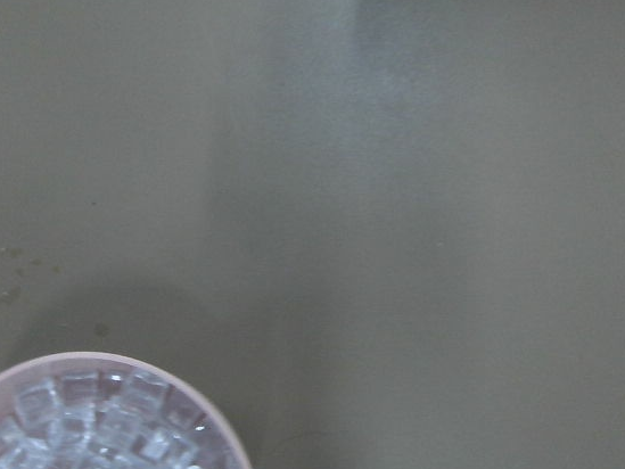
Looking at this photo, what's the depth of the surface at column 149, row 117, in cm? around 41.4 centimetres
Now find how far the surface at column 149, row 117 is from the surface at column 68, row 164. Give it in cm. around 7.3 centimetres
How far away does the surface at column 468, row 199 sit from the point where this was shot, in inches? around 15.5 inches
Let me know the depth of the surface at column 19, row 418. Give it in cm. around 31.1 centimetres
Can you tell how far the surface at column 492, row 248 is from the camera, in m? around 0.388 metres
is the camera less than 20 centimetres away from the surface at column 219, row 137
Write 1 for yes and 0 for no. 0
